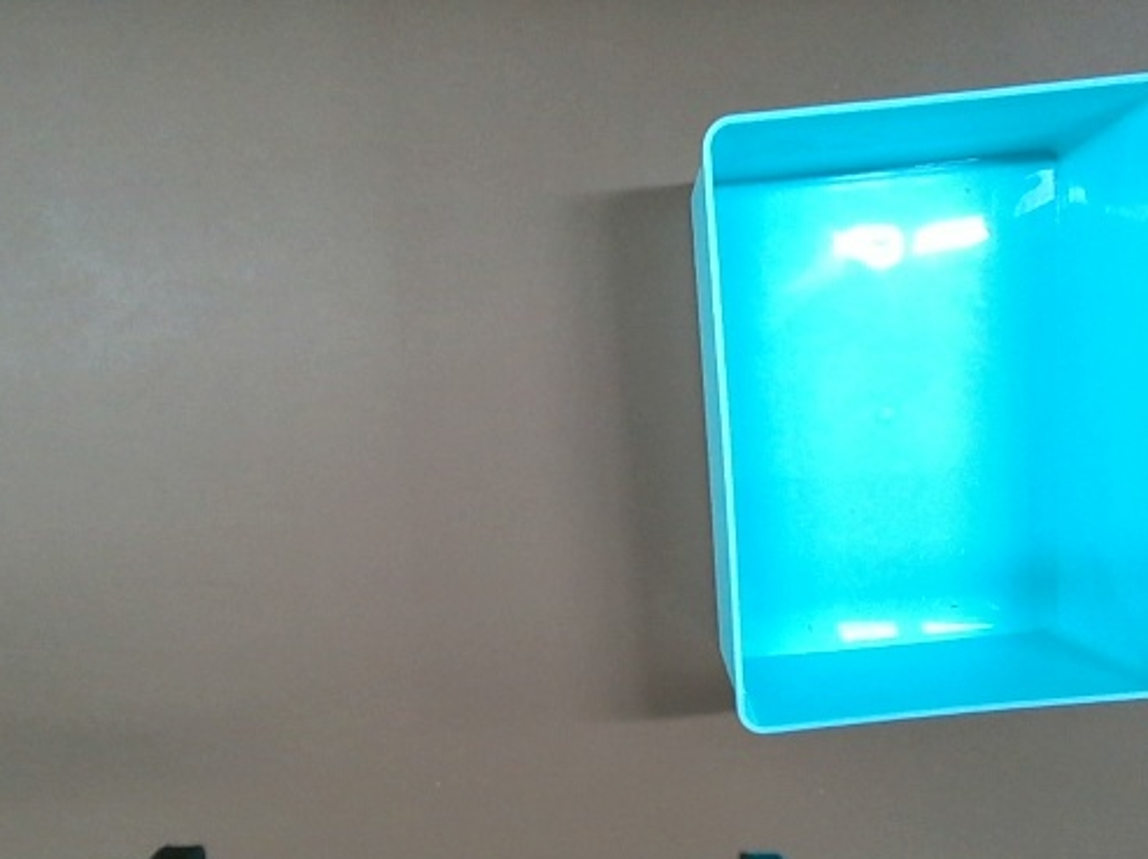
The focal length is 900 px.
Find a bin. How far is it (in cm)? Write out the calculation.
Location: (723, 448)
Edges: (939, 96), (979, 711)
Size in pixels = √((979 - 939)² + (711 - 96)²) = 616 px
True size ≈ 32.2 cm
Distance from the camera = focal length × true size / size in pixels = 900 × 32.2 / 616 = 47.0 cm
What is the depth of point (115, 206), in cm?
54.4
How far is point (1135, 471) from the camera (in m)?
0.497
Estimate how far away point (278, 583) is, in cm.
58.3
